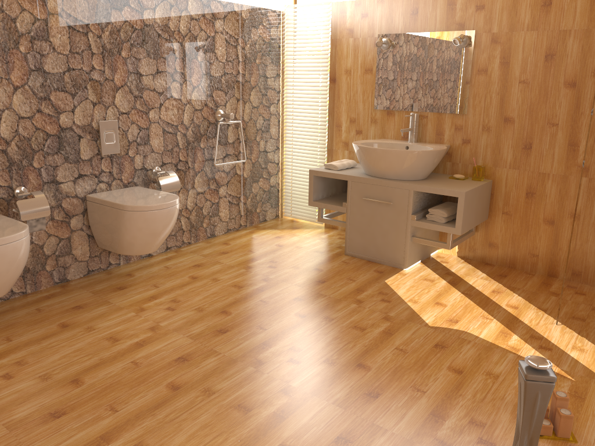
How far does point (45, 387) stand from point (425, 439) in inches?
57.7

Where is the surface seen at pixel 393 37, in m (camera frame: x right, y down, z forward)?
(0.67, -1.30, 3.61)

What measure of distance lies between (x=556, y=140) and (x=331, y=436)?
91.5 inches

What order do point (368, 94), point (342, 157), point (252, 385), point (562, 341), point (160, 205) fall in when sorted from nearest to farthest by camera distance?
point (252, 385)
point (562, 341)
point (160, 205)
point (368, 94)
point (342, 157)

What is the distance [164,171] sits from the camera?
3.37m

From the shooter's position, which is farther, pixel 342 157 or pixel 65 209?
pixel 342 157

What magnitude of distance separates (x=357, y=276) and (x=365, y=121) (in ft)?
4.23

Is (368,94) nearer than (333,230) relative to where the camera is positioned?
Yes

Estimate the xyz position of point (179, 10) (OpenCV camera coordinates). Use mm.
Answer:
(-764, -1376, 3329)

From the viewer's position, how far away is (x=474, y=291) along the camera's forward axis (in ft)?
9.96

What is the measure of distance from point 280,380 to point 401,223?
1.55 meters

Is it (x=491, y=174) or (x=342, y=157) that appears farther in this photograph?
(x=342, y=157)

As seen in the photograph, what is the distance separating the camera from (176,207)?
298 cm

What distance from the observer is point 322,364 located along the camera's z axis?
2.23m

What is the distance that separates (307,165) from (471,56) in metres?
1.56

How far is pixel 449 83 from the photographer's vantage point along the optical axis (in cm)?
343

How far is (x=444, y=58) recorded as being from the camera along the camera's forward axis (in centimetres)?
342

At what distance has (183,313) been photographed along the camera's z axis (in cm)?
269

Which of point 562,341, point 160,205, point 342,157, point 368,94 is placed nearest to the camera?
point 562,341

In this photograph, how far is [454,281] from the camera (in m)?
3.18

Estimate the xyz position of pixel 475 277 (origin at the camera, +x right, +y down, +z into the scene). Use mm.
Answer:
(1124, 344, 3262)

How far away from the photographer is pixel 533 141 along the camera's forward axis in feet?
10.5

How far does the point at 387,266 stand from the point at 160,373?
1767 millimetres
